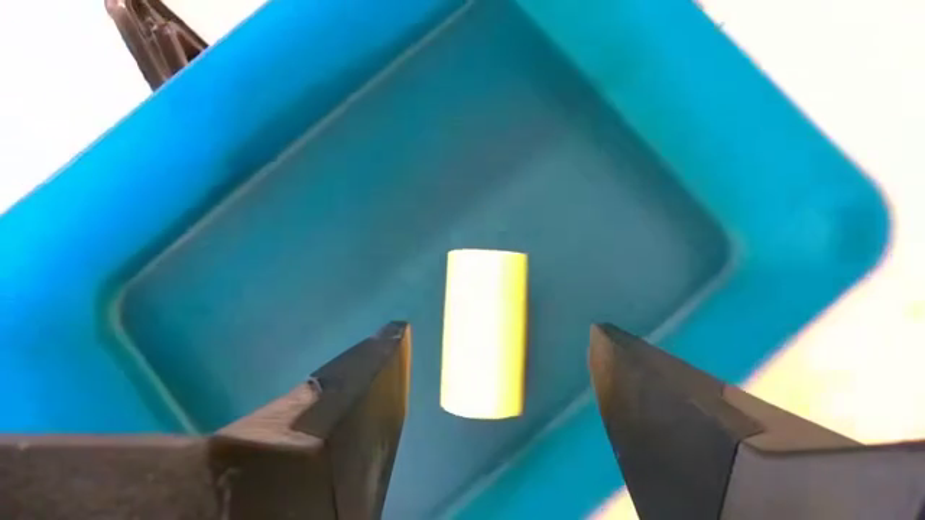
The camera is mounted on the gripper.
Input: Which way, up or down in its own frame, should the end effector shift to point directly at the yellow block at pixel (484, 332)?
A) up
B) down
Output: B
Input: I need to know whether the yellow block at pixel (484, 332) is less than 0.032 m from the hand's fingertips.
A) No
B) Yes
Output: A
